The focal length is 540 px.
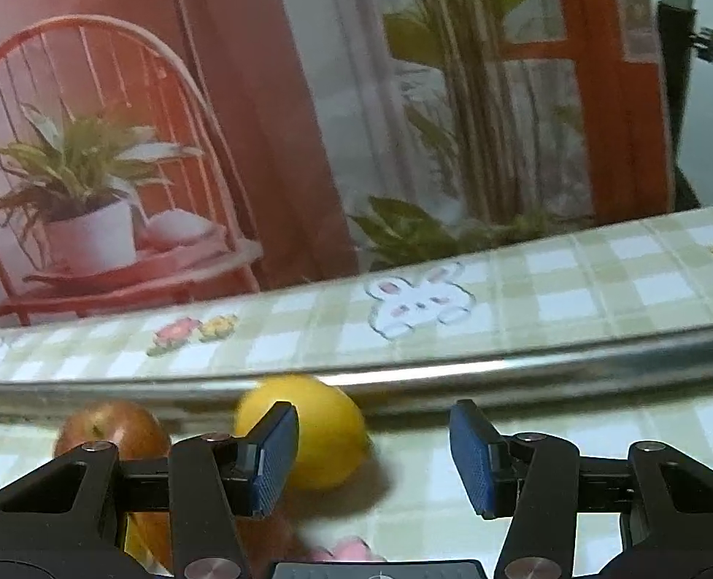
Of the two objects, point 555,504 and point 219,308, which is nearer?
point 555,504

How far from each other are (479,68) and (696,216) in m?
0.271

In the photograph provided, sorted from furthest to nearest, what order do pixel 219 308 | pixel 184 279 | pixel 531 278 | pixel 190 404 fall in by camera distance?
pixel 184 279 → pixel 219 308 → pixel 531 278 → pixel 190 404

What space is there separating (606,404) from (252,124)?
0.475 m

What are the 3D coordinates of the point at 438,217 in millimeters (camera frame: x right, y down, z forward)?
(94, -82, 618)

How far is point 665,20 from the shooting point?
0.658m

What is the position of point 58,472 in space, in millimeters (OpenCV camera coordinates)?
(-50, 31, 79)

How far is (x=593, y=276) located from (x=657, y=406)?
0.133 m

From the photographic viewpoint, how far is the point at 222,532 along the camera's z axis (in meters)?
0.067

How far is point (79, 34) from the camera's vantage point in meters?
0.525

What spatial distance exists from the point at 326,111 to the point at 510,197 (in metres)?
0.225

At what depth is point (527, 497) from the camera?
7.9cm

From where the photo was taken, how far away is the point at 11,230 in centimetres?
66.4

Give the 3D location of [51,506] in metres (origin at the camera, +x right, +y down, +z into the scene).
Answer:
(-0.050, 0.035, 0.073)

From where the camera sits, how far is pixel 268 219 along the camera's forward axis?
640mm

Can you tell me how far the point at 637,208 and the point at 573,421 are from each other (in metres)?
0.426

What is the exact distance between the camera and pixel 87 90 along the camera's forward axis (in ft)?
1.838

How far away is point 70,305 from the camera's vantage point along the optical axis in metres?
0.719

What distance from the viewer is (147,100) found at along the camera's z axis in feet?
1.858

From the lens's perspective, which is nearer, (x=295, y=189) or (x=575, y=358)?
(x=575, y=358)

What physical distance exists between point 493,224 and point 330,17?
0.965 feet

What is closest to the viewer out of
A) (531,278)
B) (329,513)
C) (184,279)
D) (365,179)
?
(329,513)
